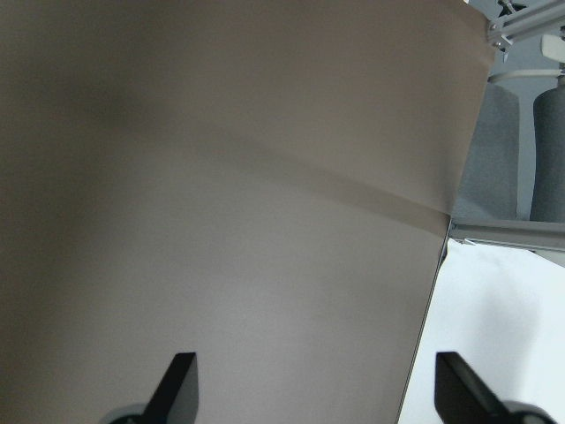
Measured from the camera, pixel (408, 73) is five hundred sixty-three millimetres away.
Taking depth into account, pixel (132, 64) and pixel (72, 227) are one hundred sixty-nine millimetres apart.
Comparing pixel (72, 227) and pixel (323, 186), the smaller distance from the camera belongs to pixel (72, 227).
Comparing how far pixel (42, 117) and pixel (470, 41) are from the camera, the nearer is pixel (42, 117).
As the crow flies, pixel (109, 59) to pixel (470, 41) is five hundred sixteen millimetres.
